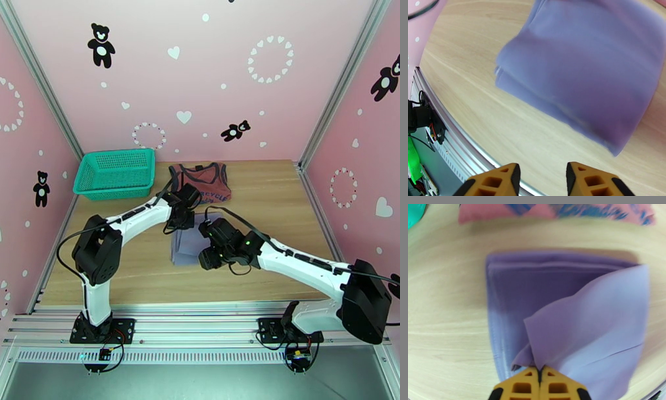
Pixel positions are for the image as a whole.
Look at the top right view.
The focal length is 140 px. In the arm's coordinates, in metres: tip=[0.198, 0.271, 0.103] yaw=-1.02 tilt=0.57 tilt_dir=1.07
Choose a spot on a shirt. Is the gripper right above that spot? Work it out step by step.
Shirt: at (588, 64)
Spot straight below the gripper: (564, 137)
Error right in the image ≈ 0.035 m
Error up in the image ≈ 0.098 m
Image right, in the arm's axes = (cos(yaw), sin(yaw)) = (cos(-1.02), sin(-1.02)) = (0.523, -0.852)
Image up, in the arm's axes = (-sin(yaw), cos(yaw)) = (0.852, 0.523)
Move = error right × image right + error up × image up = 0.035 × (0.523, -0.852) + 0.098 × (0.852, 0.523) = (0.102, 0.021) m
Goal = tip + move = (0.198, 0.271) + (0.102, 0.021) = (0.300, 0.292) m
Distance to move = √(0.102² + 0.021²) = 0.104 m
Lined up (within 0.02 m)? 0.104 ≥ 0.02, so no
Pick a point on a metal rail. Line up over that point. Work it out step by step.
Metal rail: at (456, 139)
Spot straight below the gripper: (564, 137)
Error right in the image ≈ -0.242 m
Error up in the image ≈ -0.035 m
Image right, in the arm's axes = (cos(yaw), sin(yaw)) = (cos(-1.02), sin(-1.02)) = (0.523, -0.852)
Image up, in the arm's axes = (-sin(yaw), cos(yaw)) = (0.852, 0.523)
Move = error right × image right + error up × image up = -0.242 × (0.523, -0.852) + (-0.035) × (0.852, 0.523) = (-0.156, 0.188) m
Goal = tip + move = (0.198, 0.271) + (-0.156, 0.188) = (0.042, 0.459) m
Distance to move = √((-0.156)² + 0.188²) = 0.244 m
Lined up before moving (within 0.02 m)? 0.244 ≥ 0.02, so no
